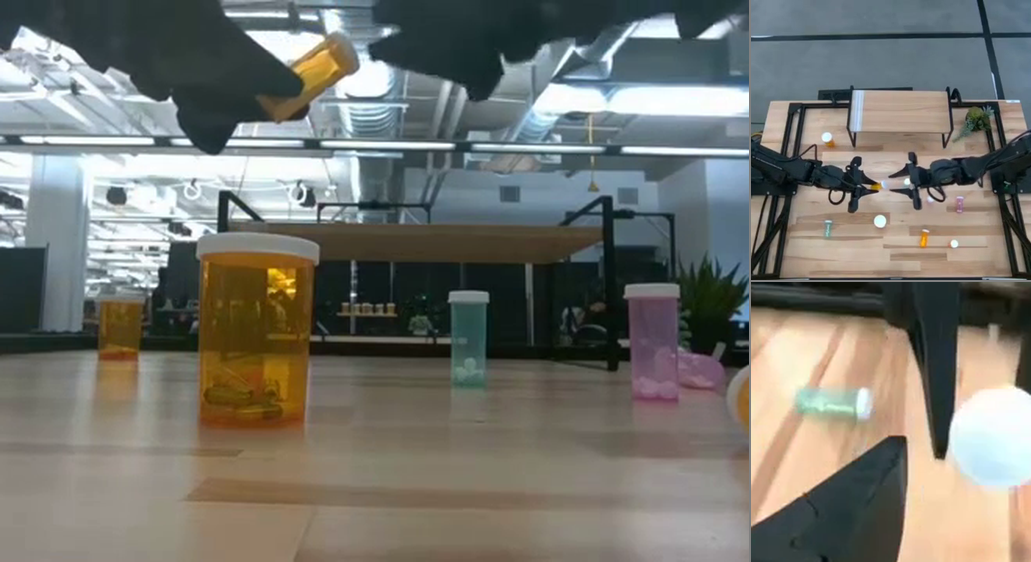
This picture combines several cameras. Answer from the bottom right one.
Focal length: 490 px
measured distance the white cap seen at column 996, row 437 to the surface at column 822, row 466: 29 cm
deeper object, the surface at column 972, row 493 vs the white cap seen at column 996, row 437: the surface at column 972, row 493
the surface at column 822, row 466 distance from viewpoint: 40 cm
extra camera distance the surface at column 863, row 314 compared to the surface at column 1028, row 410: 44 cm
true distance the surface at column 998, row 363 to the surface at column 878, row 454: 42 cm
